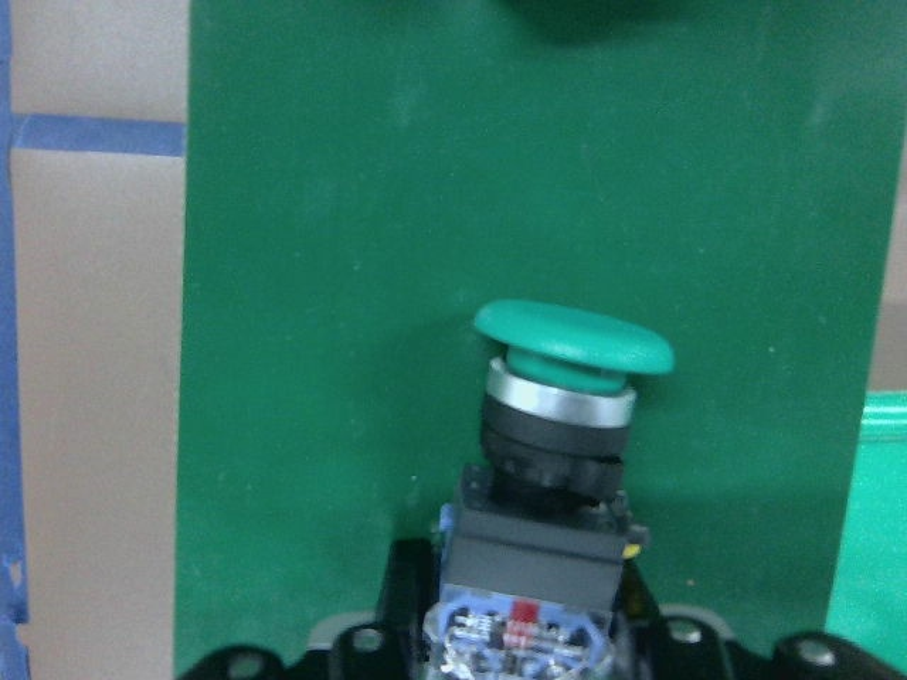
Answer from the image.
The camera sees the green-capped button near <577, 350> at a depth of 12 centimetres.
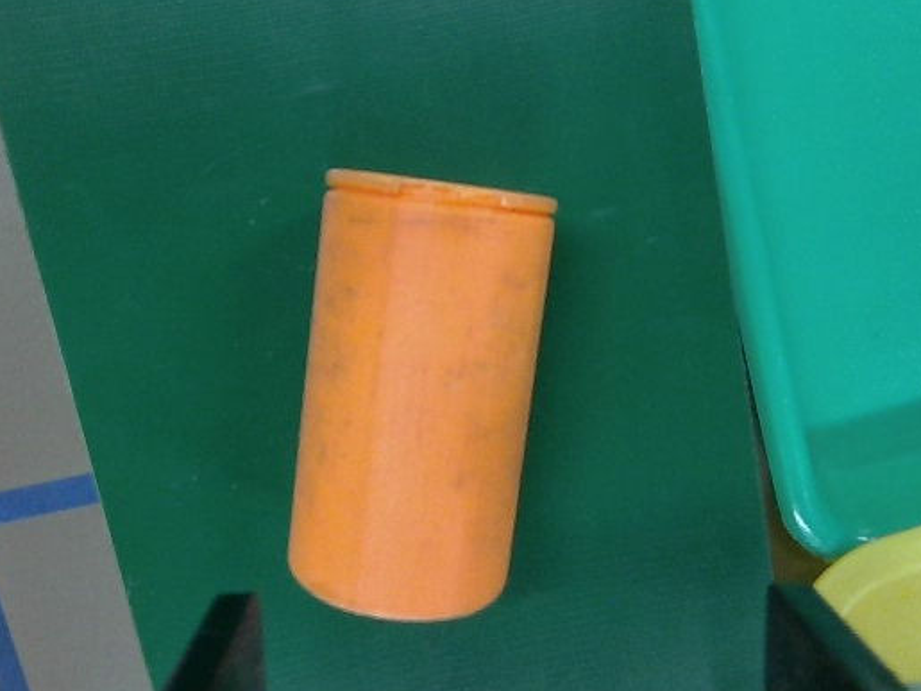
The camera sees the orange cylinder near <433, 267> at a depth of 15 centimetres.
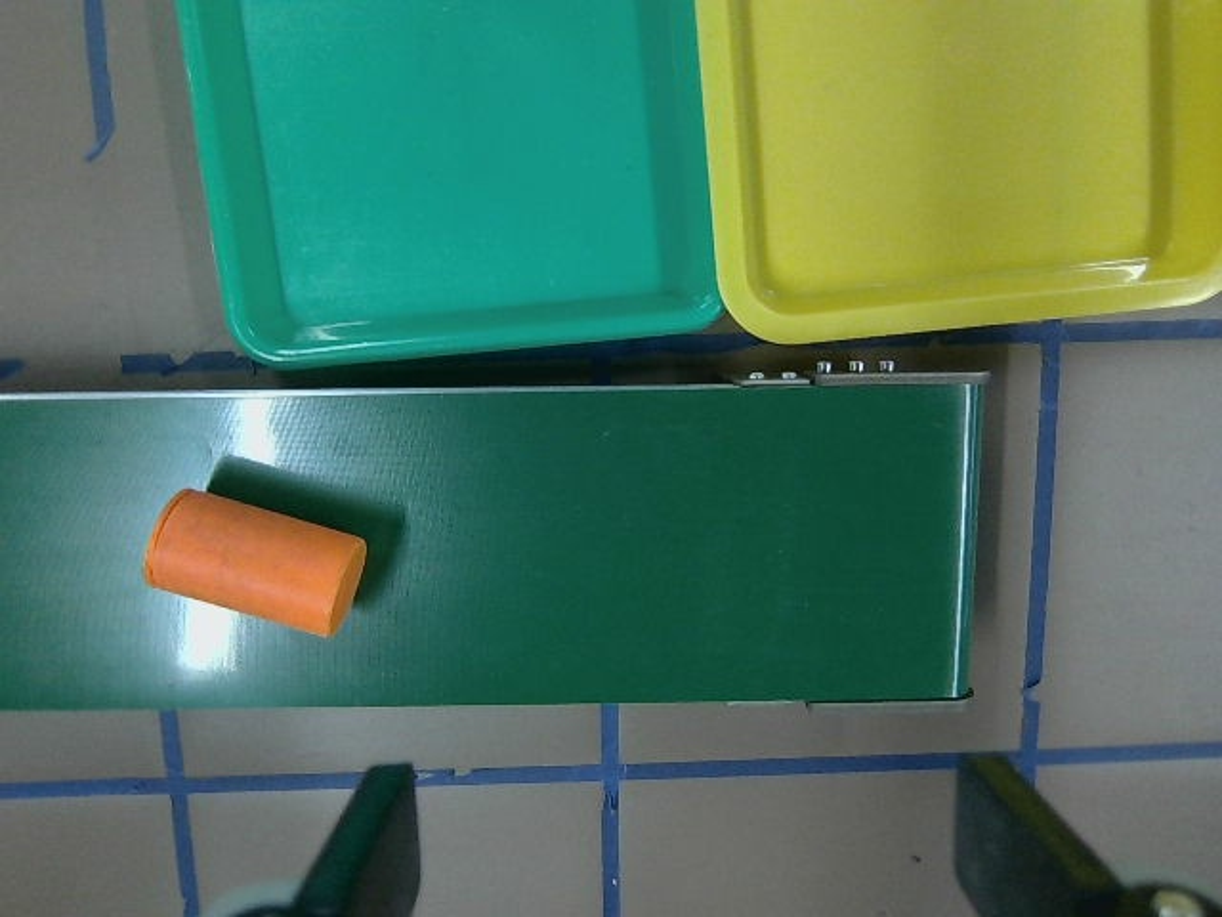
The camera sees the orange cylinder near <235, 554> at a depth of 39 centimetres.
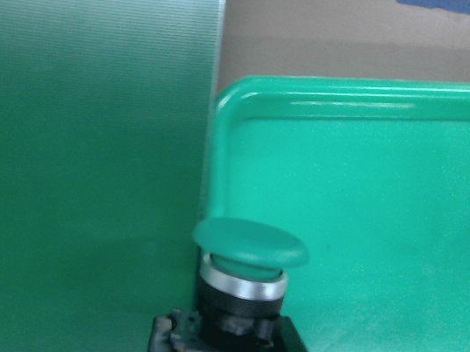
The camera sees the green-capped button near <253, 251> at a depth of 15 centimetres.
